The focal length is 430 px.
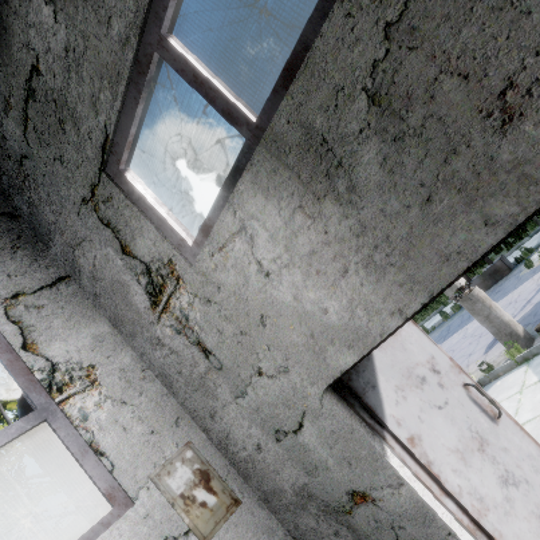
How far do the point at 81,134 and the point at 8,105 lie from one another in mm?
1248

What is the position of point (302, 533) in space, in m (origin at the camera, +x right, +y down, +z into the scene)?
(0.33, 2.70, 4.23)

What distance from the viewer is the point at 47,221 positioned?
507 centimetres

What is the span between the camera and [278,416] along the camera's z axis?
3.87 m

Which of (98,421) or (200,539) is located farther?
(98,421)

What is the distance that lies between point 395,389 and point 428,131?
2.23m

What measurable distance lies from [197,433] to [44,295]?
7.65 feet

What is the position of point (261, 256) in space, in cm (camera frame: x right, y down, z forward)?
(-6, -10, 338)

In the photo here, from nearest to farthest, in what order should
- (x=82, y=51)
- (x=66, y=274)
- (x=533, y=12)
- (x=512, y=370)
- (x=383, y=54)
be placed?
(x=533, y=12) < (x=383, y=54) < (x=82, y=51) < (x=66, y=274) < (x=512, y=370)

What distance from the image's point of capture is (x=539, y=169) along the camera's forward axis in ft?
7.15

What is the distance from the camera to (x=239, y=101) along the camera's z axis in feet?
10.5

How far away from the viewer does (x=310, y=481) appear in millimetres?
3910

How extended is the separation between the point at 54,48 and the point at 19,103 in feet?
3.10

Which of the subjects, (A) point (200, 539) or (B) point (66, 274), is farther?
(B) point (66, 274)

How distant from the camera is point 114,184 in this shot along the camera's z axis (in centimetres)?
415

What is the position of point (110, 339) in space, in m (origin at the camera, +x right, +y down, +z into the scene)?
(-1.83, 0.81, 4.89)

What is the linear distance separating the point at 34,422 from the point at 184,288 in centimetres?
190

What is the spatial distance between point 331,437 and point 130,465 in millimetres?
2011

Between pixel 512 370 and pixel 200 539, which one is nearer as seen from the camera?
pixel 200 539

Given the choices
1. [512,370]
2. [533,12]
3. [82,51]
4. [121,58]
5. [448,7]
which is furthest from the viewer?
[512,370]

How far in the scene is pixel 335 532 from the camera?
393 cm

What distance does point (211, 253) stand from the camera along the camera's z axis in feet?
12.1

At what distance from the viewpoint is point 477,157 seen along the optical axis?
7.61ft
